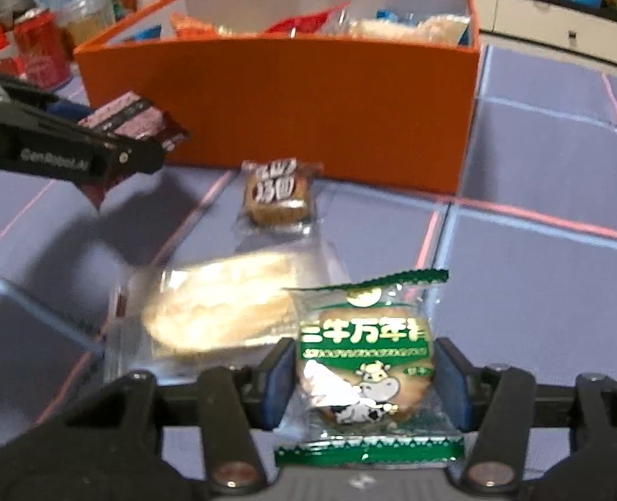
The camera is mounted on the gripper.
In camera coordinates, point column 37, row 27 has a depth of 42.5cm.
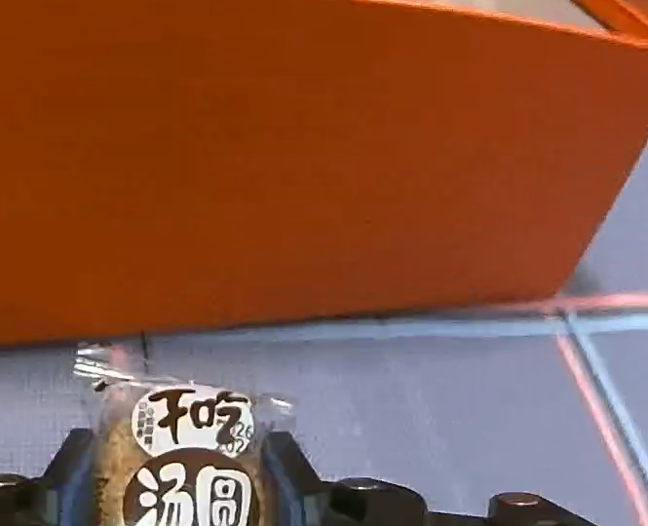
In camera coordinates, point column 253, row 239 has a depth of 18.3cm.
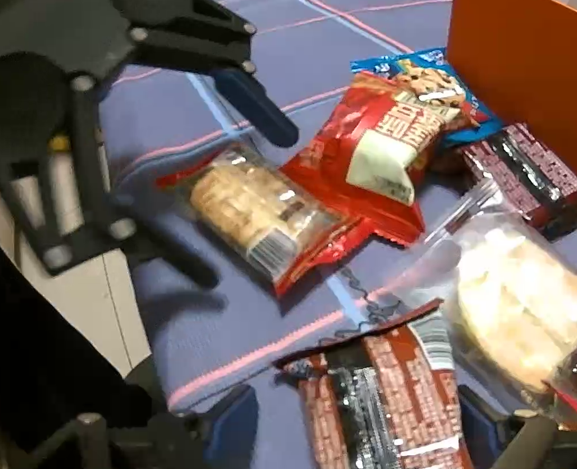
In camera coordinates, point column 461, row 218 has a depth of 18.3cm.
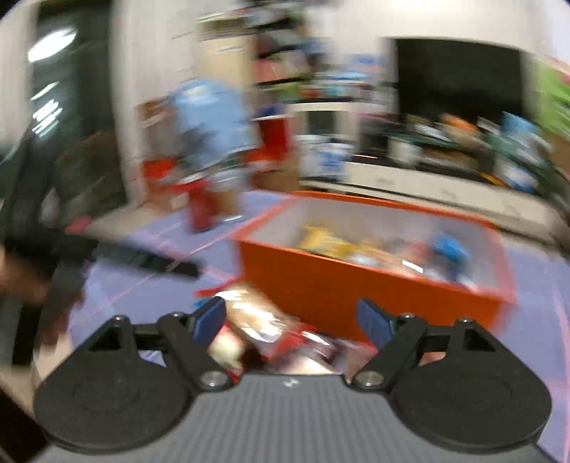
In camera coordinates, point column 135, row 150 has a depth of 184.4cm.
